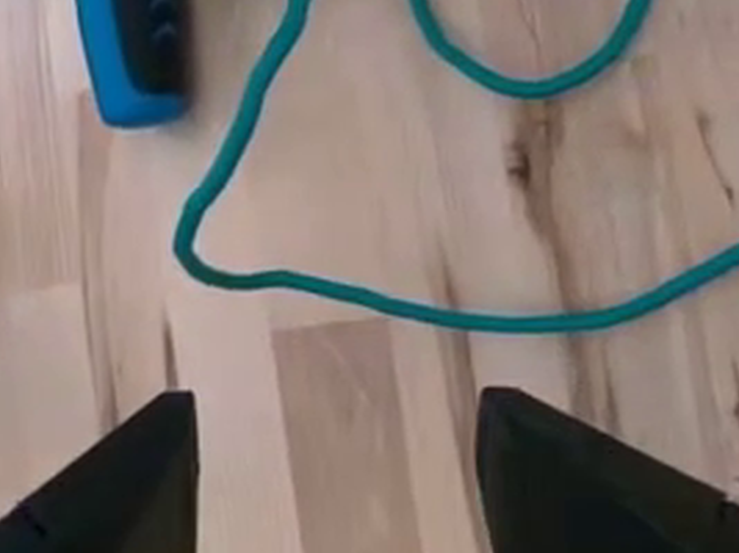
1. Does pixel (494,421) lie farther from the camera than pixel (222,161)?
No
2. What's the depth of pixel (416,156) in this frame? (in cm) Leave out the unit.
27.4
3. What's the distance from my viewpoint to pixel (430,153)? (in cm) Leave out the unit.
27.1
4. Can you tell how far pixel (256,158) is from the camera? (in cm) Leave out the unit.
30.2
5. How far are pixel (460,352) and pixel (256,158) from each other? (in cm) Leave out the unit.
9.6
